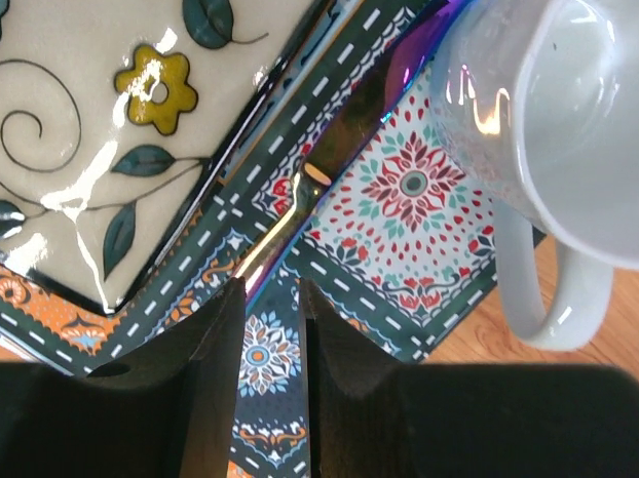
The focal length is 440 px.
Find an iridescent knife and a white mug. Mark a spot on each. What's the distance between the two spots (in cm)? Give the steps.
Iridescent knife: pixel (387, 80), depth ~ 18.3 cm
White mug: pixel (581, 93), depth ~ 18.2 cm
Gap in the image plane ~ 8.1 cm
Depth gap = 18.3 - 18.2 = 0.1 cm
Straight-line distance = sqrt(gap in the image plane**2 + depth gap**2) = sqrt(8.1**2 + 0.1**2) = 8.1 cm
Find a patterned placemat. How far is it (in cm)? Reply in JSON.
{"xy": [393, 247], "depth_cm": 20.8}
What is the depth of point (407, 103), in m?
0.19
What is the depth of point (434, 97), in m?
0.17
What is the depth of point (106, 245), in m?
0.20
